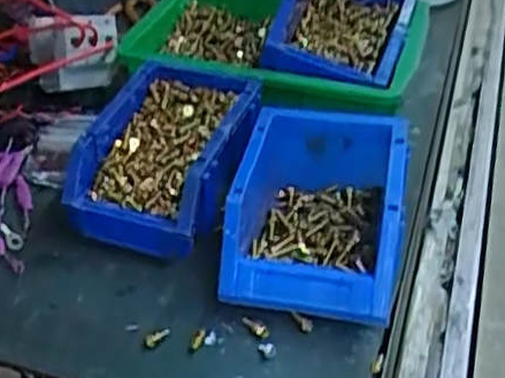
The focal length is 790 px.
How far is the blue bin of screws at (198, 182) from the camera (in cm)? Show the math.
Opposite edges: (188, 68), (122, 247)
True size ≈ 14.9 cm
Size in the image = √((188 - 122)² + (247 - 68)²) = 191 px
Distance from the camera = focal length × true size / size in the image = 790 × 14.9 / 191 = 61.6 cm
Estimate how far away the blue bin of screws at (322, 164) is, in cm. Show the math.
Opposite edges: (329, 112), (305, 314)
True size ≈ 14.3 cm
Size in the image = √((329 - 305)² + (314 - 112)²) = 203 px
Distance from the camera = focal length × true size / size in the image = 790 × 14.3 / 203 = 55.7 cm
